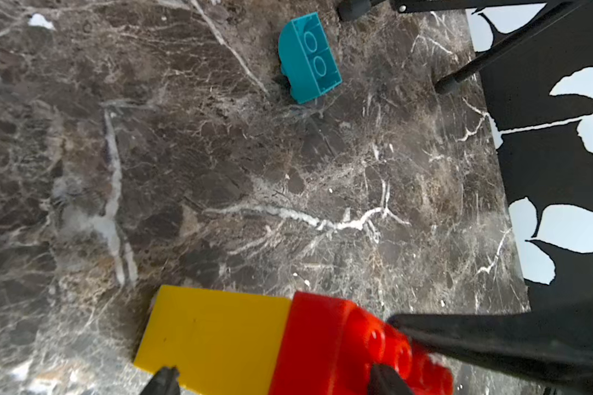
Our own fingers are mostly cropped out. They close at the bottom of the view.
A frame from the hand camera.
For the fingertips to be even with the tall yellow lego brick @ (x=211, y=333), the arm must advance 3 cm.
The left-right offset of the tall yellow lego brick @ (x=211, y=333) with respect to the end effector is 2 cm to the left.
